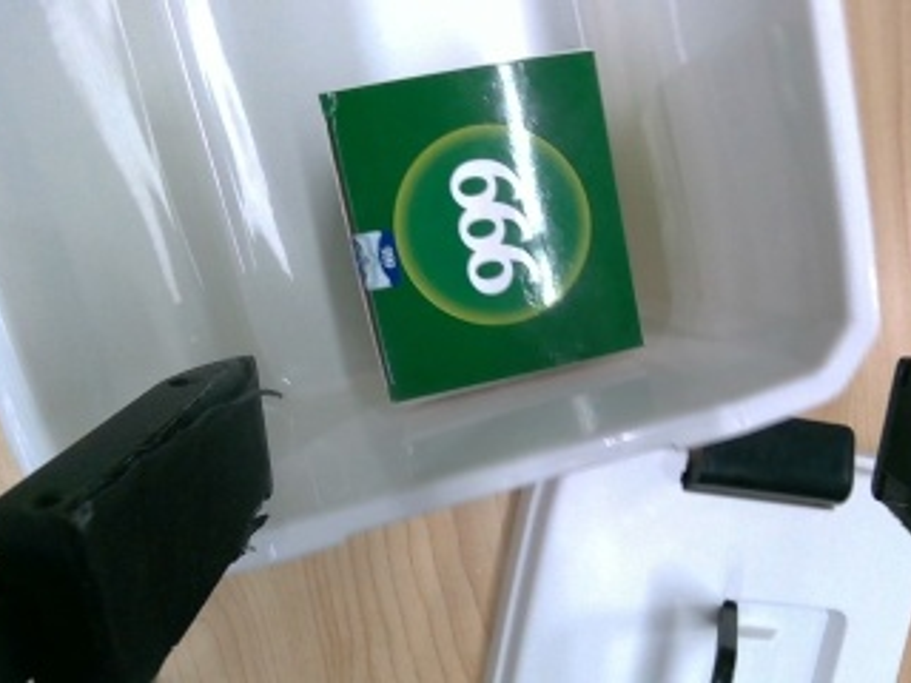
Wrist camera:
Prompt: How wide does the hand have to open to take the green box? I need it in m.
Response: About 0.071 m.

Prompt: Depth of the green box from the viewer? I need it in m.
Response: About 0.164 m.

